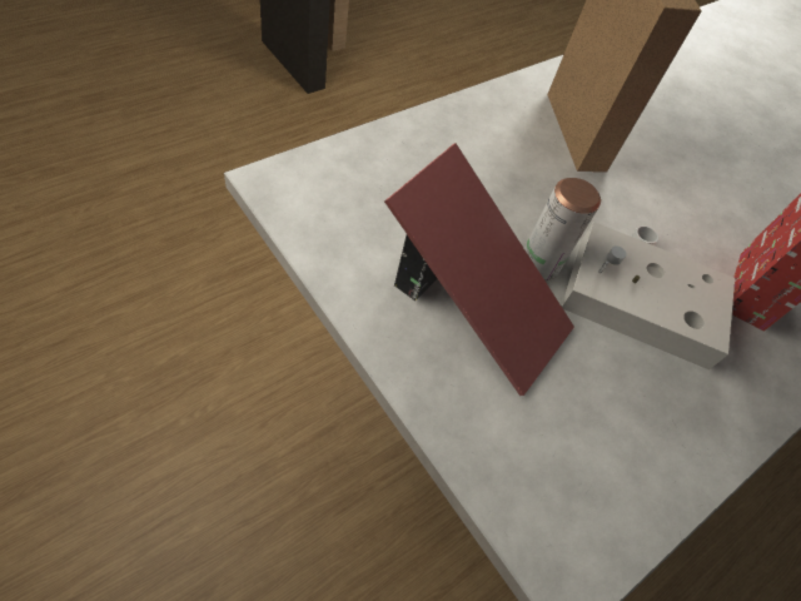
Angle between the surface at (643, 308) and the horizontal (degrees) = 0
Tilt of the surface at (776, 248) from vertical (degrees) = 0
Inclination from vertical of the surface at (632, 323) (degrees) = 0
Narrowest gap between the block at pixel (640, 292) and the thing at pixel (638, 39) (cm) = 13.4
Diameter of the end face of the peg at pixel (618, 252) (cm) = 1.9
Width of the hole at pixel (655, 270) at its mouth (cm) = 2.3
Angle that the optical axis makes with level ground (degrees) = 55
